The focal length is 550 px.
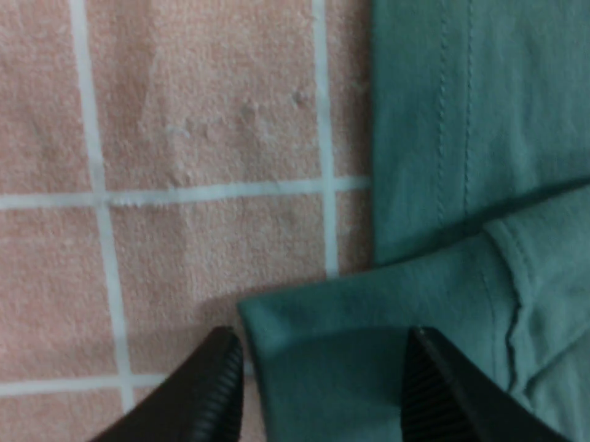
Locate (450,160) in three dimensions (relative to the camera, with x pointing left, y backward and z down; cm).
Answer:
(-3.4, -12.1, -1.3)

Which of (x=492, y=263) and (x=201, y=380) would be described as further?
(x=492, y=263)

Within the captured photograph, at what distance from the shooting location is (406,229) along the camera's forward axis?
0.122 metres

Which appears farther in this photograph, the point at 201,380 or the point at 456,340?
the point at 456,340

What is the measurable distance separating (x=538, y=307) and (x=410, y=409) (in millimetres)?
39

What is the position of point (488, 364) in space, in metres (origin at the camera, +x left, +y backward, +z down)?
(-0.044, -0.124, 0.032)

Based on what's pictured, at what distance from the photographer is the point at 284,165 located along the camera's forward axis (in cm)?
11.9

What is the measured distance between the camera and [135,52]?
112mm

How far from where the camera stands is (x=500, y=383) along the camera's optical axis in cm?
12.6

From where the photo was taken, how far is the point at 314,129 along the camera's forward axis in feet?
0.387

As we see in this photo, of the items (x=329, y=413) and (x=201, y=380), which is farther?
(x=329, y=413)

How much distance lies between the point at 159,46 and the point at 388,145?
2.01 inches

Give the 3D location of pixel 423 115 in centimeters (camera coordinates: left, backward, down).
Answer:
(-2.8, -11.9, -2.3)

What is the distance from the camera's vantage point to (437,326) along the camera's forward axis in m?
0.118

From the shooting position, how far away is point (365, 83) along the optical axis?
0.117 m

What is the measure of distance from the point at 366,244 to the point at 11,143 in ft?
0.249

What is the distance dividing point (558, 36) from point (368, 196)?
5.4cm

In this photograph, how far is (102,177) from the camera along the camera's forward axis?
0.380ft

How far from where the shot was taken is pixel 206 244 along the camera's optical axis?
4.72 inches

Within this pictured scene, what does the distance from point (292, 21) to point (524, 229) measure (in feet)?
0.216

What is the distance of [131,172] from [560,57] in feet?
0.313
